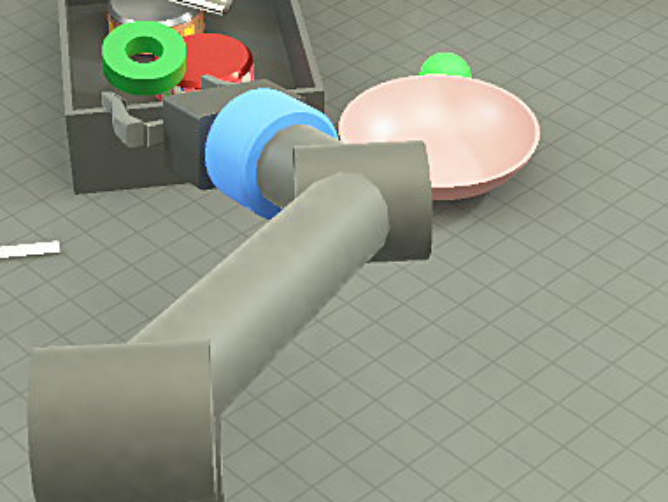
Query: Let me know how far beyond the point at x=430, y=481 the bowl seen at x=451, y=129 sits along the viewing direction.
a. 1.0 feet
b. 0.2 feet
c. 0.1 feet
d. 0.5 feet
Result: a
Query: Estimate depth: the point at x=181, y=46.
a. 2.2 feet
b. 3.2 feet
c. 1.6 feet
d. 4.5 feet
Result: d
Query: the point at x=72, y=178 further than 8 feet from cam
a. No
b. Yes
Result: a
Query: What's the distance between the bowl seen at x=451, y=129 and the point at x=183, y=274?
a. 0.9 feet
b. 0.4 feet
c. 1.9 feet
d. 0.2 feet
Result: a
